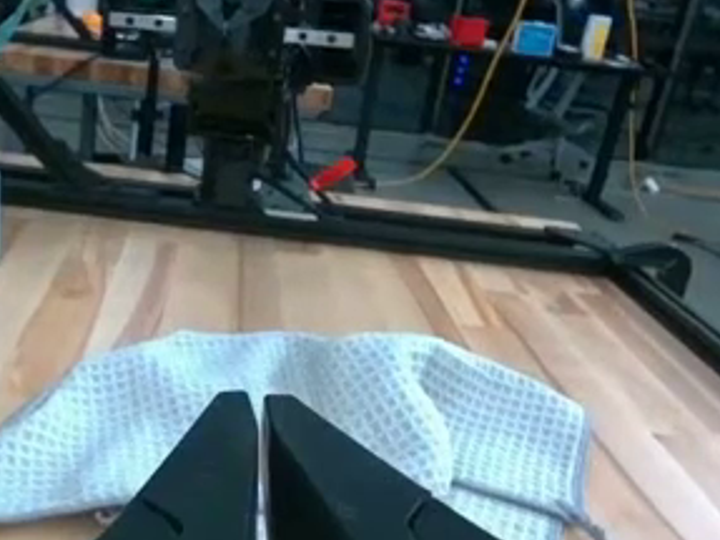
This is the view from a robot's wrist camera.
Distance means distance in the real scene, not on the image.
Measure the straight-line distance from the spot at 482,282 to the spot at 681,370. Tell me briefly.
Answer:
About 17.4 cm.
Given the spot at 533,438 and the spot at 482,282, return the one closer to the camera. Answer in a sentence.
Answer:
The spot at 533,438 is closest.
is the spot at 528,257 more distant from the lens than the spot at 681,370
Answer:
yes
